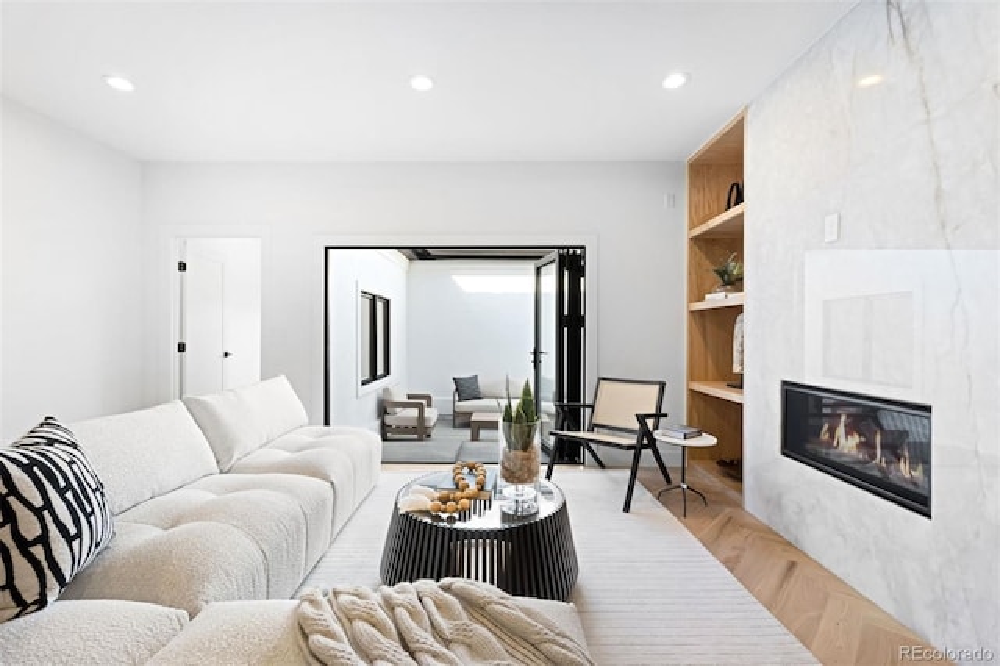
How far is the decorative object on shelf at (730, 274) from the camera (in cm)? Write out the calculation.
Edges: (732, 252), (732, 292)
Physical size: about 29.4 cm
Apparent size = 292 - 252 = 40 px
Focal length: about 510 px
Depth = focal length * physical size / apparent size = 510 * 29.4 / 40 = 374.9 cm
